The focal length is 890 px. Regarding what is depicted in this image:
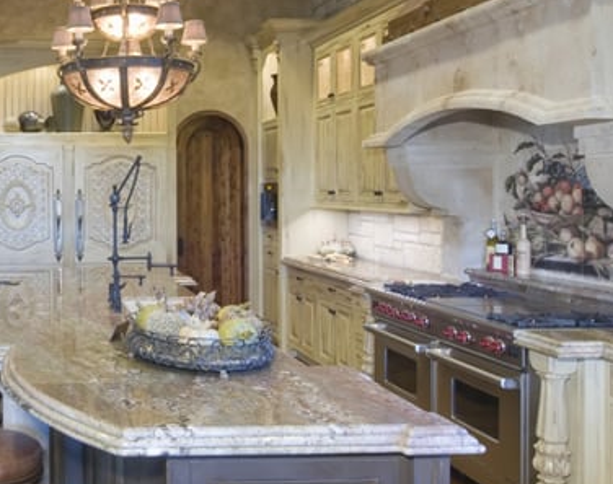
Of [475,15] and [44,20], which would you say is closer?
[475,15]

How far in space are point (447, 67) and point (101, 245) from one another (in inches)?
180

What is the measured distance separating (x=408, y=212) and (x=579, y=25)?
2.43m

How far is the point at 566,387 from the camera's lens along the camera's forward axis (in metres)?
3.62

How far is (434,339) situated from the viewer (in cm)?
459

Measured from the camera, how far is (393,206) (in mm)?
6135

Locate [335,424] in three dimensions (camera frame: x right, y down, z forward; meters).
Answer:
(0.06, 0.43, 2.11)

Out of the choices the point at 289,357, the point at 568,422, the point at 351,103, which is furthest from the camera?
the point at 351,103

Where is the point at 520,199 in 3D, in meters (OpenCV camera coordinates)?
(1.15, -0.23, 5.16)

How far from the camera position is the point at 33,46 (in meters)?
8.16

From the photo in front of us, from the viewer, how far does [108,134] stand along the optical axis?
8326 mm

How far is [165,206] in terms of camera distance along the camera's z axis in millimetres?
8538

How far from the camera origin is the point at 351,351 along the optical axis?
620 cm

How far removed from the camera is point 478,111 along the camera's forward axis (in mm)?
5272

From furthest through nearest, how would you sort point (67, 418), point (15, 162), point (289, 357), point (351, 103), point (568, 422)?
point (15, 162) > point (351, 103) > point (568, 422) > point (289, 357) > point (67, 418)

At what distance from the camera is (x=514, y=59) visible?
4144 mm

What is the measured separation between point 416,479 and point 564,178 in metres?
2.96

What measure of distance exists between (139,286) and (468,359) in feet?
6.15

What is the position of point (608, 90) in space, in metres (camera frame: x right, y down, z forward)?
(1.13, -0.57, 3.63)

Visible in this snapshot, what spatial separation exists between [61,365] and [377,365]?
2911mm

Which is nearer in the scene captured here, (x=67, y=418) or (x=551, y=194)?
(x=67, y=418)

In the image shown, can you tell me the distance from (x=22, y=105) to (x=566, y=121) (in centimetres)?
634

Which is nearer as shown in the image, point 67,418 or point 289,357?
point 67,418
